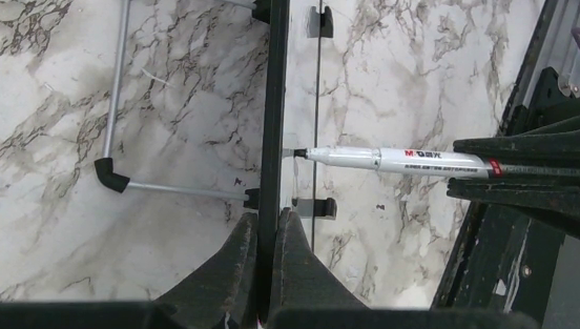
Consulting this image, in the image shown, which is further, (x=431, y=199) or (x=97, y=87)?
(x=431, y=199)

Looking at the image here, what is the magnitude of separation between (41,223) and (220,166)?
11.8cm

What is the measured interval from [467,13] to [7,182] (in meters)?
0.501

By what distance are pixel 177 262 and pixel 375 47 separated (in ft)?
0.904

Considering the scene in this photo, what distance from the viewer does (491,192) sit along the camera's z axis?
0.180m

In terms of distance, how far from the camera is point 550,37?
24.49 inches

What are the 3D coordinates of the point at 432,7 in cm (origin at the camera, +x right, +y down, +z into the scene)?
(15.8, -17.4, 50.1)

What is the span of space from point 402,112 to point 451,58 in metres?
0.114

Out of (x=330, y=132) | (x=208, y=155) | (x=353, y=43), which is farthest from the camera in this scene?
(x=353, y=43)

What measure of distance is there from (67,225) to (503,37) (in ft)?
1.768

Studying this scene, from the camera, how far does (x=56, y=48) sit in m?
0.285

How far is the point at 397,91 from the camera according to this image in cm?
44.0

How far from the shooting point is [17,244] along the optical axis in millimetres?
252

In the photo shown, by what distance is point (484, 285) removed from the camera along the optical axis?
44.8 cm

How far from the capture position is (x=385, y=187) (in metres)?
0.407

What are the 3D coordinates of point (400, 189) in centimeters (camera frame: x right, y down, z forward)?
(10.2, 2.3, 41.6)

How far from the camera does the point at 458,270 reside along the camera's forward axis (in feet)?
1.427

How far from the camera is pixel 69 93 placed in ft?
0.929

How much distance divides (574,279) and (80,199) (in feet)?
1.764

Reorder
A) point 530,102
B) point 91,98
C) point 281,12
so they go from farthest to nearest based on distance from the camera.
point 530,102, point 91,98, point 281,12

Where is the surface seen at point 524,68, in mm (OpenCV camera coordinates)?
(302, -123, 579)

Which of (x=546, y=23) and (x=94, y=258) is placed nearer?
(x=94, y=258)

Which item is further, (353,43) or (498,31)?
(498,31)
